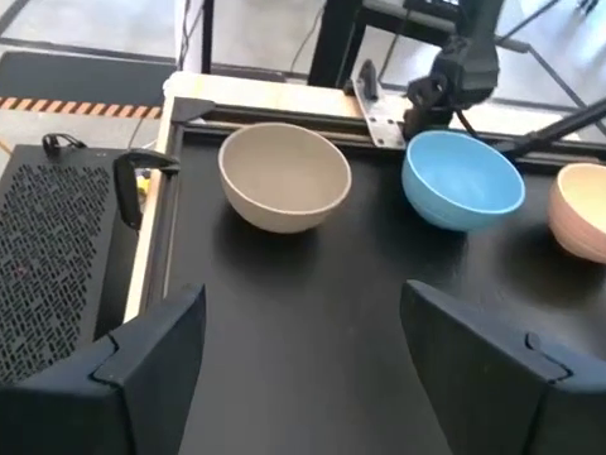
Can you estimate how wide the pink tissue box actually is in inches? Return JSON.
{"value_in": null}
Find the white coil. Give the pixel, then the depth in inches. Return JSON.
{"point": null, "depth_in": null}
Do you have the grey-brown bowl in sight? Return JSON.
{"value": true}
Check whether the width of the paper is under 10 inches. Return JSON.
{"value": null}
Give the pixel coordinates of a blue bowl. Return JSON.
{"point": [463, 180]}
